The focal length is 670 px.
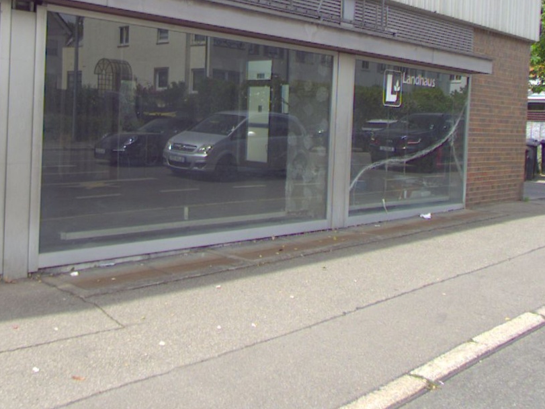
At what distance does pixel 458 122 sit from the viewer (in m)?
11.8

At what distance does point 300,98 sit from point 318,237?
2.04m

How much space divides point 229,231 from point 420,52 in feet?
13.6

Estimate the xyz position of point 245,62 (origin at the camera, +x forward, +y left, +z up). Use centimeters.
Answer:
(1836, 73, 375)

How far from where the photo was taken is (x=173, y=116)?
20.1 m

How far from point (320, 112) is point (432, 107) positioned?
7149mm

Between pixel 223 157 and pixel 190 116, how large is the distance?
1760 mm

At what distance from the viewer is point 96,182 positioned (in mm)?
11686

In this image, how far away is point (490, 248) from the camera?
868cm

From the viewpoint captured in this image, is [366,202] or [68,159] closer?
[366,202]

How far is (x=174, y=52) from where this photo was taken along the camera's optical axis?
19930mm

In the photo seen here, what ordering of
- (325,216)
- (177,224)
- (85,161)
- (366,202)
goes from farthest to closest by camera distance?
(85,161)
(366,202)
(325,216)
(177,224)

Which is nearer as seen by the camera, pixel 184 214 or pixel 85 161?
pixel 184 214

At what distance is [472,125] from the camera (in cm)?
1202

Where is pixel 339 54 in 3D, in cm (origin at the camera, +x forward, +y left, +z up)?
(890, -86, 188)

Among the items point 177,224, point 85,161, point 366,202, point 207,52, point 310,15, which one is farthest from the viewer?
point 207,52

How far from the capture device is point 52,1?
542 centimetres

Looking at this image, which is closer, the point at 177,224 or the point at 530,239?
the point at 177,224

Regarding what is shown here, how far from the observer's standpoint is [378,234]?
882cm

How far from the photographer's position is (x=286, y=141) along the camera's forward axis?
27.2 ft

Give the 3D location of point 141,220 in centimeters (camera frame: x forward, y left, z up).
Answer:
(778, 153, -20)

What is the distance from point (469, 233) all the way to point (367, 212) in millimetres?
1296

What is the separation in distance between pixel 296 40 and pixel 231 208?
245 centimetres
